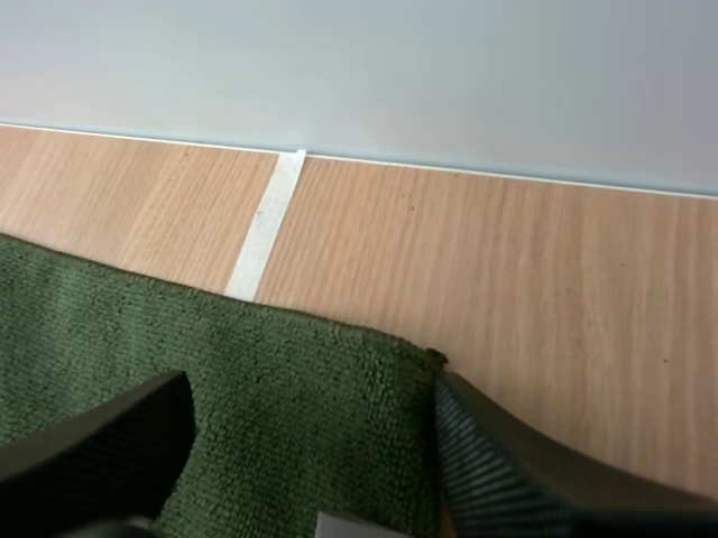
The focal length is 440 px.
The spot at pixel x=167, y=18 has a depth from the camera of 13.0 centimetres.
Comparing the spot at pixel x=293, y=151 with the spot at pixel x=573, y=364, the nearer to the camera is the spot at pixel x=573, y=364.
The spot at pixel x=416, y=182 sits 15.4 centimetres from the camera.
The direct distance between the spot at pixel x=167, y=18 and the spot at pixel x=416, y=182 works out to 9.3 centimetres.
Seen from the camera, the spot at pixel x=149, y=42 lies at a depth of 14.1 centimetres.
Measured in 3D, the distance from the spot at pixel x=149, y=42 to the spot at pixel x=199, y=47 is 1.8 centimetres.
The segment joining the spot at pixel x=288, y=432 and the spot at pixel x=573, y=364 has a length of 8.5 centimetres.
